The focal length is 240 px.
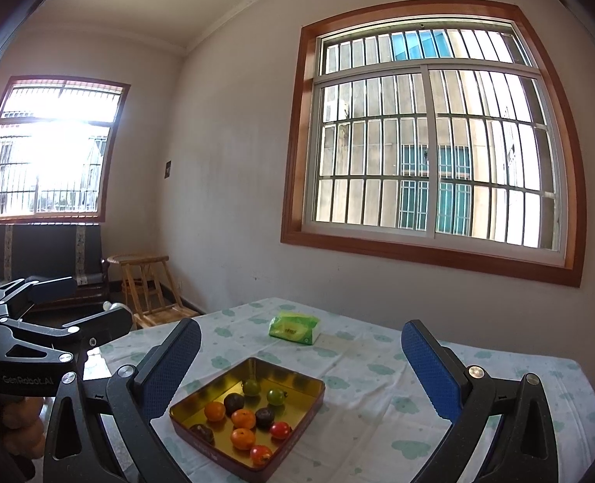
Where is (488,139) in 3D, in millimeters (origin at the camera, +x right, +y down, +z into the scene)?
(957, -527, 831)

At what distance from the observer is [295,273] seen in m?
1.28

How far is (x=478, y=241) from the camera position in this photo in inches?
31.45

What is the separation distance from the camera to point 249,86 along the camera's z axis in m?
1.57

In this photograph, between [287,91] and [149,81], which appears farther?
[149,81]

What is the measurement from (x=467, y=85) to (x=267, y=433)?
1.63 m

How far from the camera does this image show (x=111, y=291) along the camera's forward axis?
2.16 metres

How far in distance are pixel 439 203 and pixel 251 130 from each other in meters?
1.28

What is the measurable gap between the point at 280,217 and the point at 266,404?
42.51 inches

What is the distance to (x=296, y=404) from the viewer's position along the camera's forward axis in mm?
377

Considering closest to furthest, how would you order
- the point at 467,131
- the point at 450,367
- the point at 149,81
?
the point at 450,367
the point at 467,131
the point at 149,81

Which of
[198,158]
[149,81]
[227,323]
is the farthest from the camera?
[149,81]

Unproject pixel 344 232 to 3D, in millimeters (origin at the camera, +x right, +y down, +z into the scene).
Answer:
(231, -43, 1174)

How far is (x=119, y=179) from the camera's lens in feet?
7.40

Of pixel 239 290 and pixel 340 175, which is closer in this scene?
pixel 340 175

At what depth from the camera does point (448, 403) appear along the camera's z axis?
2.28 inches

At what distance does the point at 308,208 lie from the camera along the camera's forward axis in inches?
54.76

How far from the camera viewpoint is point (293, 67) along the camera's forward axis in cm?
131.3

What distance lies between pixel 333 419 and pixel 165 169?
9.631 ft

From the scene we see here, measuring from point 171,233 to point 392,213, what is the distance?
214.5cm

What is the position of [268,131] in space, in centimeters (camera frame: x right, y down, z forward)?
(-19.1, -71.2, 142.5)

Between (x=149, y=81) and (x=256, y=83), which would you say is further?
(x=149, y=81)

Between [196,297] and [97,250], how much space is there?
1332 millimetres
